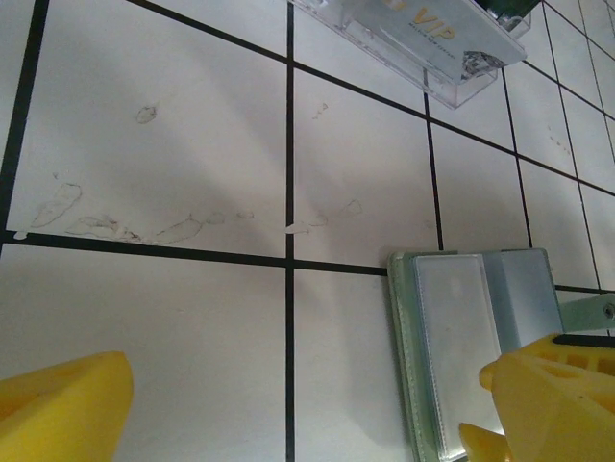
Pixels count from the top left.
Q1. can u tell if the card holder @ (470, 350) is left or right of gripper
Tell me briefly.
A1. Measured against the claw, the card holder @ (470, 350) lies right.

Q2. By how much should the gripper move forward to bring its tips level with the card holder @ (470, 350)? Report lengths in inches. Tell me briefly.
A2. The gripper's remaining advance to be level with the card holder @ (470, 350) is 3.2 in.

